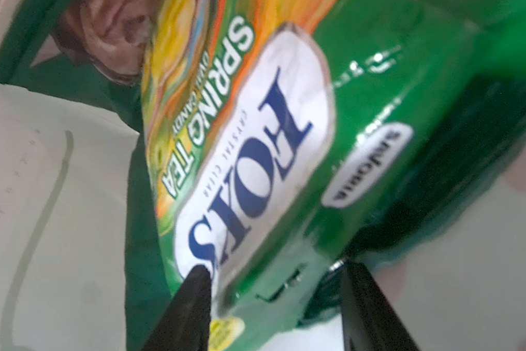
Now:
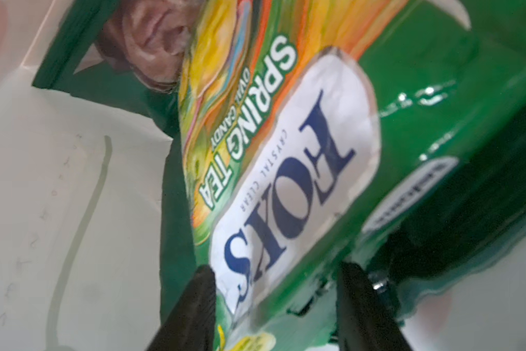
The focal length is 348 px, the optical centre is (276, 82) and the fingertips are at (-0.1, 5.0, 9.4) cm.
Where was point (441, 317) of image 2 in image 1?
[396, 287]
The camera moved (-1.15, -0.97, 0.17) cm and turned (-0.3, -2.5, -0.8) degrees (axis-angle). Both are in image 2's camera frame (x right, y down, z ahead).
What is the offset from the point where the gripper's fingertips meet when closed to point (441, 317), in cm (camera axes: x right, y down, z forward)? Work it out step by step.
Match in image 1: (396, 287)
Lens distortion: small
Corrected for the turn = (396, 287) rotated by (0.3, 2.5, 0.8) degrees = (410, 290)
Disparity in x = 410 − 441 = -31 px
Pixels from centre = 410 − 276 = 134 px
Depth = (focal length × move right − pixels from centre × move ahead) / disparity = (348 × (-1.15) − 134 × 0.17) / (-31) = (-400.2 − 22.78) / (-31) = -422.98 / (-31) = 13.6 cm
Right of the camera ≈ 6.5 cm
Down from the camera ≈ 8.5 cm
From the fingertips = (right, down, depth) − fingertips = (6.5, 8.5, 13.6) − (-0.1, 5.0, 9.4) = (6.6, 3.5, 4.2) cm
Would the fingertips close on that exact spot? no
